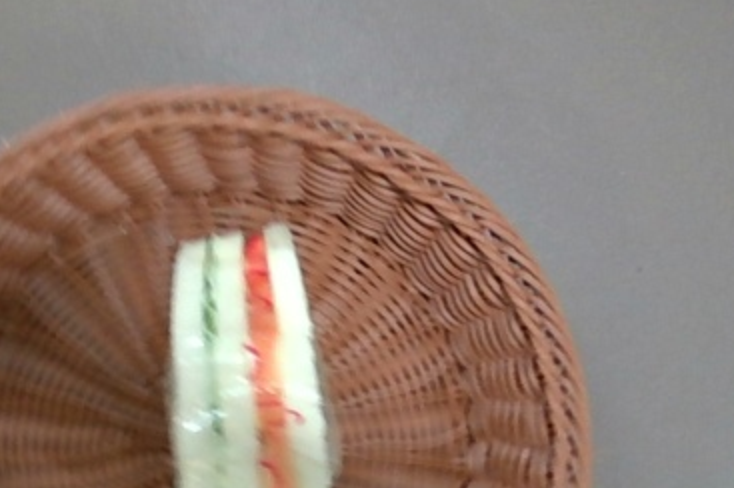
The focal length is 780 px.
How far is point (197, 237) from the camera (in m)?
0.34
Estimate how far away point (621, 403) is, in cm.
36.4
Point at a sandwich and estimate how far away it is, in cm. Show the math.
Position in the image: (251, 431)
Opposite edges: (172, 451), (328, 438)
Size in pixels = √((328 - 172)² + (451 - 438)²) = 157 px
Physical size ≈ 5.2 cm
Distance from the camera = focal length × physical size / size in pixels = 780 × 5.2 / 157 = 25.8 cm
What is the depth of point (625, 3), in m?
0.34
